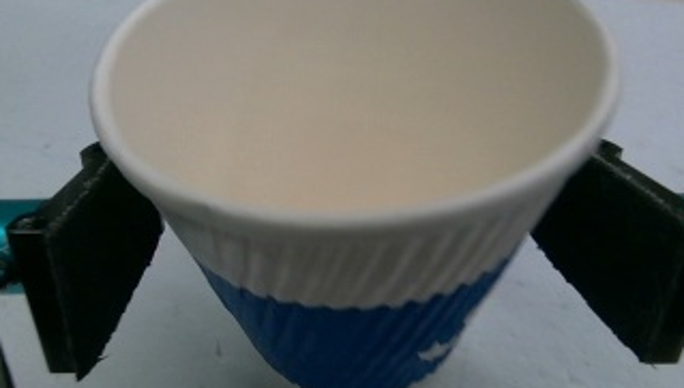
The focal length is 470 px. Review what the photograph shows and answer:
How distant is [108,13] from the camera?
28.1cm

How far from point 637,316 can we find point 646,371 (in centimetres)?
6.7

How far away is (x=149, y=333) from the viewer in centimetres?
13.6

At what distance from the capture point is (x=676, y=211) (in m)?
0.069

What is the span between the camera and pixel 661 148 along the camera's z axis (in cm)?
18.6

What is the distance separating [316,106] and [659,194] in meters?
0.066

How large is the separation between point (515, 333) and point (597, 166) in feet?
0.238

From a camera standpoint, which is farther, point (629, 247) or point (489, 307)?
point (489, 307)

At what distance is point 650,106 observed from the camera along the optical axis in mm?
204

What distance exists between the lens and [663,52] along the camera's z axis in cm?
23.2

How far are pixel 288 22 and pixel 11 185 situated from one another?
0.497 feet

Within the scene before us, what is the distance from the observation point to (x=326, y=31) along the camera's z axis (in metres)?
0.102

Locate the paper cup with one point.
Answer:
(357, 189)

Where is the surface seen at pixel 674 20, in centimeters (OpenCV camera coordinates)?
(17.3, -9.1, 25.3)

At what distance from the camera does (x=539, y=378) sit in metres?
0.128

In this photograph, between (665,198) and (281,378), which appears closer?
(665,198)

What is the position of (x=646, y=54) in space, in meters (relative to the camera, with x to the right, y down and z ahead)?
(0.145, -0.067, 0.232)

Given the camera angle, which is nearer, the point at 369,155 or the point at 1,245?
the point at 1,245
